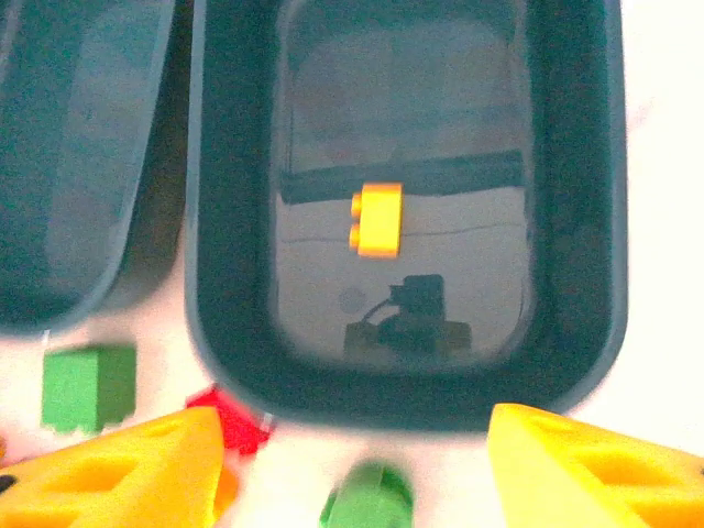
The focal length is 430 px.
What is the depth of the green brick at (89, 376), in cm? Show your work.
True size: about 4.2 cm
Opposite edges: (89, 347), (89, 431)
Size in the image = 431 - 347 = 84 px
Depth = focal length * true size / size in the image = 430 * 4.2 / 84 = 21.5 cm
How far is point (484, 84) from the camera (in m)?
0.223
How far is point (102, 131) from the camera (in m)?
0.255
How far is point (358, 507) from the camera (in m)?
0.190
